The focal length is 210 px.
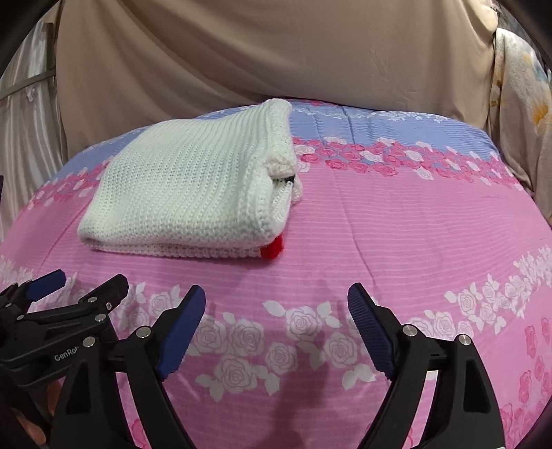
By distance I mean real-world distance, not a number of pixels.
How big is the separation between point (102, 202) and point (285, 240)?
19.7 cm

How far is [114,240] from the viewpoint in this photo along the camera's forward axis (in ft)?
0.519

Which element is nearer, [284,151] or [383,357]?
[383,357]

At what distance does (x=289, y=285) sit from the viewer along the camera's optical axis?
0.153 m

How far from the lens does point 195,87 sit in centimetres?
47.9

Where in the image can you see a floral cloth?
[518,86]

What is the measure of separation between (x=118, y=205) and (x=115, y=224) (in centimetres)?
2.2

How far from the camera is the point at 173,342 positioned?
71 millimetres

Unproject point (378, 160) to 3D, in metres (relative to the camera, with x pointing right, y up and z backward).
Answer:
(0.152, 0.112, -0.283)

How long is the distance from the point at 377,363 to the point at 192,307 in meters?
0.089

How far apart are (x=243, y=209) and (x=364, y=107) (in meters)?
0.543

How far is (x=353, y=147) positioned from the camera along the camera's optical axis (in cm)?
31.3

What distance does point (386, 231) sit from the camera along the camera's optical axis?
0.183 metres

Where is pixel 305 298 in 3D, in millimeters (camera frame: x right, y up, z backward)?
(20, -44, -145)

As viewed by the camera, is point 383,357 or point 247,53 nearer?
point 383,357

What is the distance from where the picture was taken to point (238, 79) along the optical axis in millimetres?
461

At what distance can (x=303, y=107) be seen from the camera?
0.458m

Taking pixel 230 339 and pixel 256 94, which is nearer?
pixel 230 339
